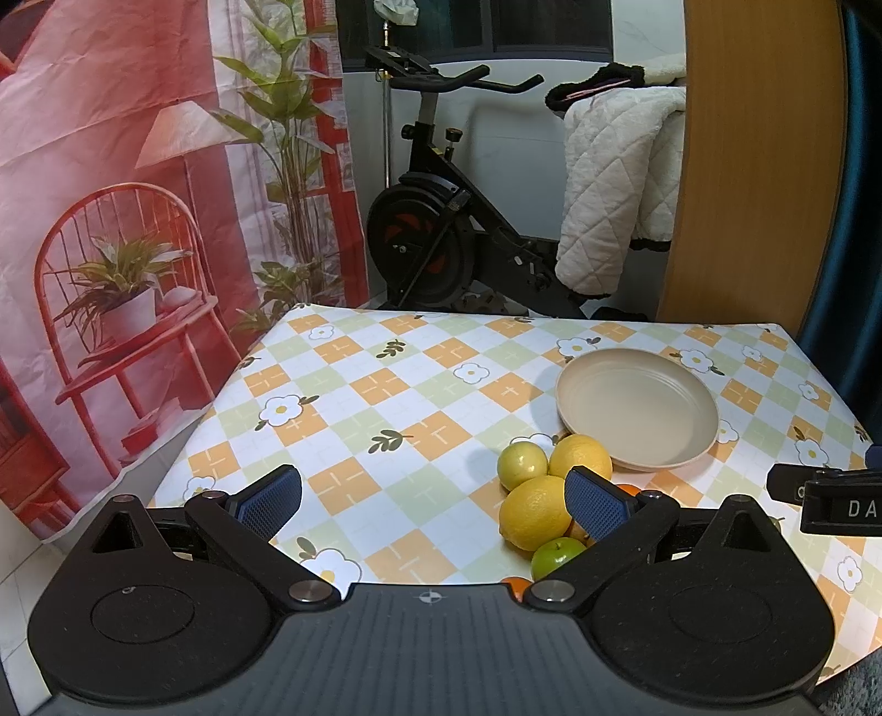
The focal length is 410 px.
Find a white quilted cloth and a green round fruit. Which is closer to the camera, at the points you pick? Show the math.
White quilted cloth: pixel (623, 135), depth ≈ 69.8 cm
Green round fruit: pixel (522, 461), depth ≈ 34.7 cm
Comparison: 34.7 < 69.8
Closer to the camera: green round fruit
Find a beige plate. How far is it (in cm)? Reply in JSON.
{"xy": [641, 403], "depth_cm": 43.7}
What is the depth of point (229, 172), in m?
0.794
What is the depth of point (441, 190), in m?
1.236
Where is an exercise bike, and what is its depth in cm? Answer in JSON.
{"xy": [436, 237], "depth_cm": 132.6}
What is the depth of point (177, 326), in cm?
82.8
